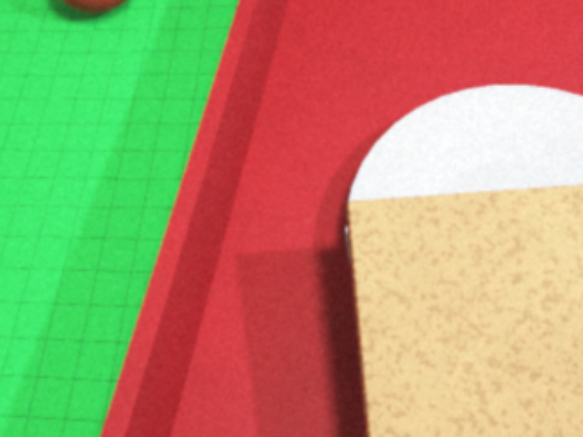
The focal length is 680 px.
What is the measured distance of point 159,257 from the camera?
1.097 feet

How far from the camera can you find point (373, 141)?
439 mm

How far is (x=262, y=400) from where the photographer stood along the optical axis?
373 millimetres

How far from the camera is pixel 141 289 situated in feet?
1.342

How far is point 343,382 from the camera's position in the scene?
374 mm

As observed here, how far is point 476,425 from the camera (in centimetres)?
30.3
